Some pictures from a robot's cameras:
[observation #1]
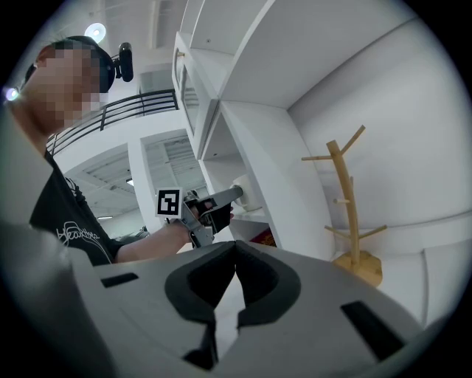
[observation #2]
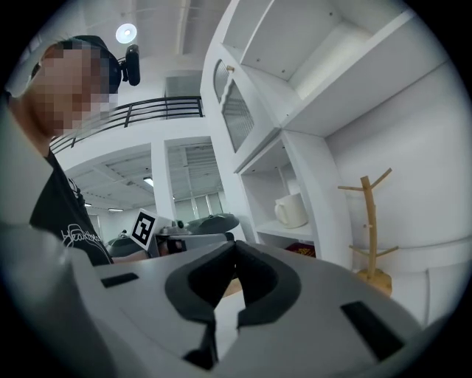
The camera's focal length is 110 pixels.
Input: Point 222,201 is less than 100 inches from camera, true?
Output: No.
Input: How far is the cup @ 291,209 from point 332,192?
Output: Roughly 4.9 inches.
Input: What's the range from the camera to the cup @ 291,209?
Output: Roughly 11.4 inches.
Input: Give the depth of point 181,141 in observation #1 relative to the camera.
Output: Roughly 83.6 inches.
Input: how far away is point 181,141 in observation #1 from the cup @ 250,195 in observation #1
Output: Roughly 95.1 inches.
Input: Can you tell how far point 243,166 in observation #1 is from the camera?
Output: Roughly 19.6 inches.
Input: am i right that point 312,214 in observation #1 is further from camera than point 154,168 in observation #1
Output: No.
